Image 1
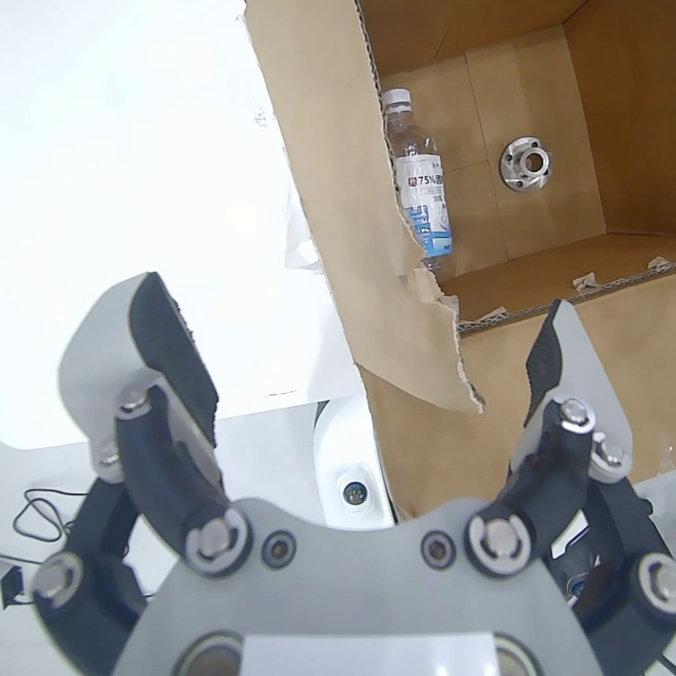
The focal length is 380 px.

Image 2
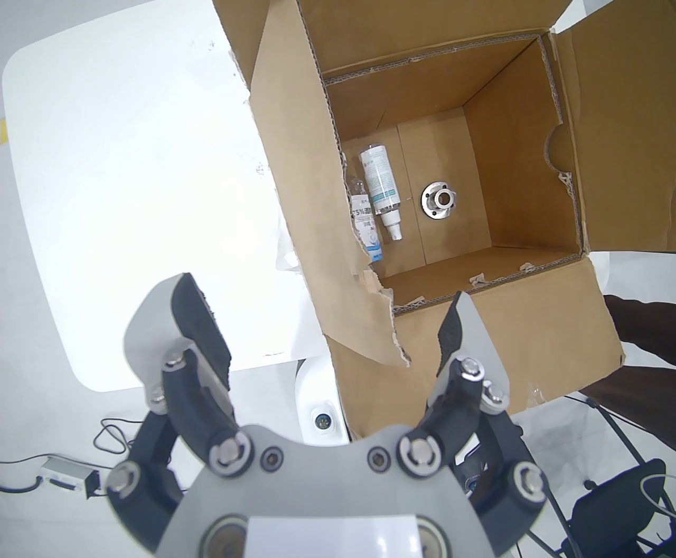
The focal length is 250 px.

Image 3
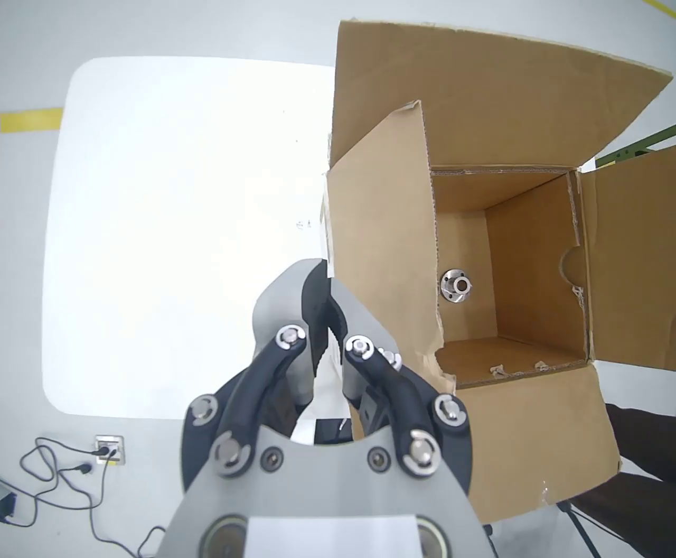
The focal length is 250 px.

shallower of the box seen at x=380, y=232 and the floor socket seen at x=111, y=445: The box.
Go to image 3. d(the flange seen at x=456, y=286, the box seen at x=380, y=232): 11.1 inches.
